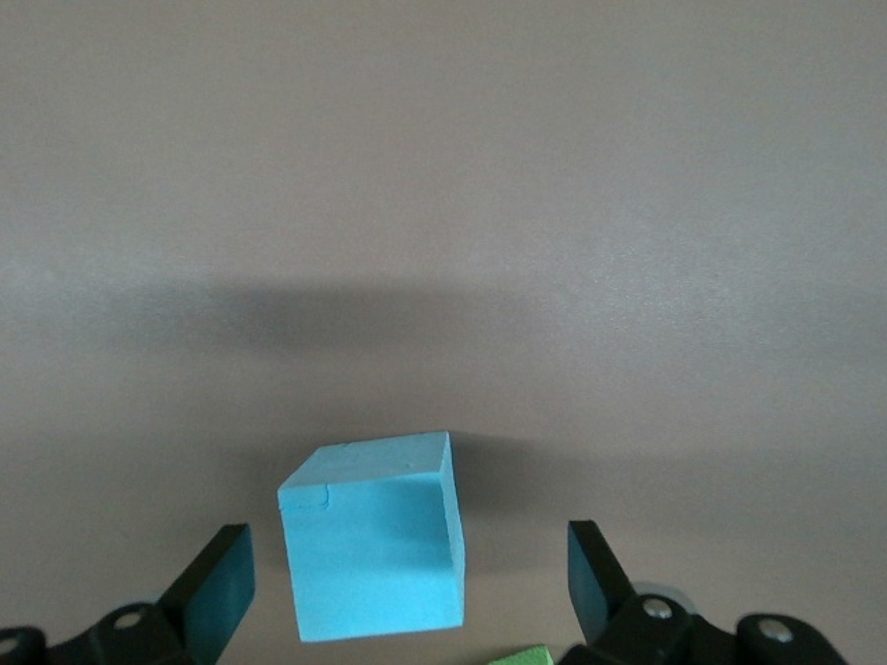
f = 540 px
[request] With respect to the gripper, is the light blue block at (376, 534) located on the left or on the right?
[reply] Left, as far as I can tell.
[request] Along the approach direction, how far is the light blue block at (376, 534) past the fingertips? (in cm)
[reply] Still 2.3 centimetres.
